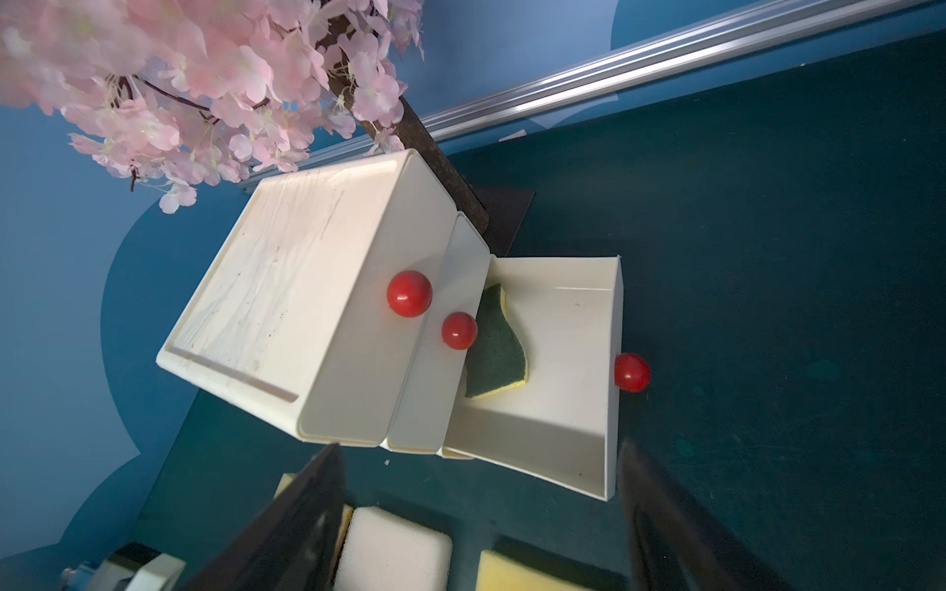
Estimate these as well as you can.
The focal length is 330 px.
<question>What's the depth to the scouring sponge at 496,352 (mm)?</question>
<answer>359</answer>
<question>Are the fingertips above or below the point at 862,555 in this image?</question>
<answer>above</answer>
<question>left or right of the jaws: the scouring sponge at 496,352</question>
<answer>right</answer>
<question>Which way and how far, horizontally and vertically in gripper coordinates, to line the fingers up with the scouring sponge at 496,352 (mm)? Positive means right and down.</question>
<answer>23, 136</answer>
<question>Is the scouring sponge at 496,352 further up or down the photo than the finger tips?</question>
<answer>up</answer>
